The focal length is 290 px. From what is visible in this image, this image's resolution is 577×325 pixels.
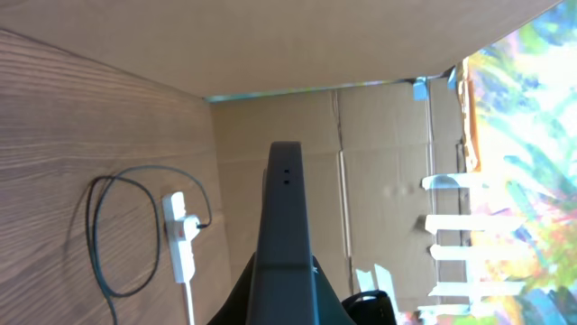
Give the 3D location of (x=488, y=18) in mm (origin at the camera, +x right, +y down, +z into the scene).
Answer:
(321, -233, 468)

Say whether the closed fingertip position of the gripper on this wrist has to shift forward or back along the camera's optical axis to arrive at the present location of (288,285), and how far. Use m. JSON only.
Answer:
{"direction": "back", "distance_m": 0.028}

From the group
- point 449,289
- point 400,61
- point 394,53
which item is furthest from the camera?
point 449,289

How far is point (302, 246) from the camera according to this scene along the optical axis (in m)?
0.078

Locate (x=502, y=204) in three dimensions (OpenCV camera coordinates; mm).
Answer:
(719, 140, 978)

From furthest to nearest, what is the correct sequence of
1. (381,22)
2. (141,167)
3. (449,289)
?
(449,289) > (141,167) > (381,22)

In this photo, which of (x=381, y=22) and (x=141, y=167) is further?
(x=141, y=167)

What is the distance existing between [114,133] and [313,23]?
383 mm

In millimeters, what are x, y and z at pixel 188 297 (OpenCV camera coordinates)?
(-244, 326, 706)

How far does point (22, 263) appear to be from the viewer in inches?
12.98

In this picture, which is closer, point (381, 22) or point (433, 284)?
point (381, 22)

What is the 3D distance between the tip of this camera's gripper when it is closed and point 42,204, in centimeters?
40.6

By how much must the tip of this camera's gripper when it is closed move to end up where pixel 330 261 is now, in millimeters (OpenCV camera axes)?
(147, 316, 946)

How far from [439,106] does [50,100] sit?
39.53 inches

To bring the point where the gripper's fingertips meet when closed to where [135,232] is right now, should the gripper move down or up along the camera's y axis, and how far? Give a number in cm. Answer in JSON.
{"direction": "down", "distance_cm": 9.6}

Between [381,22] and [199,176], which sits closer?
[381,22]

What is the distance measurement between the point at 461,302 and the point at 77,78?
1.256m

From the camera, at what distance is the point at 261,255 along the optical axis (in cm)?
7.5

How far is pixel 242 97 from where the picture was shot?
1.013m

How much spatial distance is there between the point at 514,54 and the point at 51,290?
127.3 cm

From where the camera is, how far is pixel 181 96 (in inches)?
31.38

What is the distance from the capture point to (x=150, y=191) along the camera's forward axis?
602 millimetres

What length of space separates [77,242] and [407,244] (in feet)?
3.108

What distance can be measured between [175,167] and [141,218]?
0.184 metres

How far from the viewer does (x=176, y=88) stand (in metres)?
0.769

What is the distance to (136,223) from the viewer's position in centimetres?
54.4

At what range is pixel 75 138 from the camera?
422 mm
